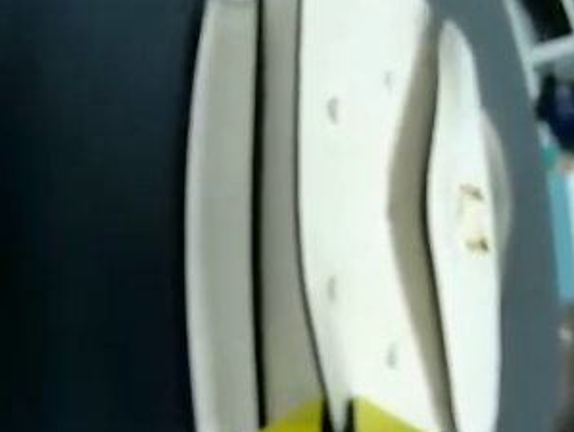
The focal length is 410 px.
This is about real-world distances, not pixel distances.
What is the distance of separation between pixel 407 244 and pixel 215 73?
9.8 cm

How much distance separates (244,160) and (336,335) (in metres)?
0.077

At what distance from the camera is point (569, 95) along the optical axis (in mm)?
2325

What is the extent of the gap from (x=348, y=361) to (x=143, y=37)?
13.3 cm

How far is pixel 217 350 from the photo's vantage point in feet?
0.443

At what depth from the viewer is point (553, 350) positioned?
1.235 feet

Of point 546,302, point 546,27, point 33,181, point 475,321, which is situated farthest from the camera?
point 546,27

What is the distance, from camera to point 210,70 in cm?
15.3

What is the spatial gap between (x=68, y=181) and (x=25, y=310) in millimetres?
41

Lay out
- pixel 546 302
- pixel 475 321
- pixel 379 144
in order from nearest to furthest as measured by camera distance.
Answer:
pixel 379 144
pixel 475 321
pixel 546 302

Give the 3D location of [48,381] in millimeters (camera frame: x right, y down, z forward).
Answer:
(-74, 47, 102)

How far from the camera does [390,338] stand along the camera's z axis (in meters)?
0.124

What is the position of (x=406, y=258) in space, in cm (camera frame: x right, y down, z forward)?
(4.0, 1.4, 13.5)

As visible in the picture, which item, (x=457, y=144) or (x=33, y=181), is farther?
(x=457, y=144)

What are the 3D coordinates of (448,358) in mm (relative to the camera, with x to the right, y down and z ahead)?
(60, 54, 139)

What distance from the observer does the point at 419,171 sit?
0.147 m

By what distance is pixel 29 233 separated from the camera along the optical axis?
10.6 cm

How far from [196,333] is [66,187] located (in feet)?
0.219

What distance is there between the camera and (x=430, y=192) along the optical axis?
0.472 ft

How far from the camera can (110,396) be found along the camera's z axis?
0.113m

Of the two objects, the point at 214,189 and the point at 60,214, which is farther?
the point at 214,189

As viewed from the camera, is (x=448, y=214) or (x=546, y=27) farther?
(x=546, y=27)

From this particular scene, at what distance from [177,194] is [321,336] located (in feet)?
0.242
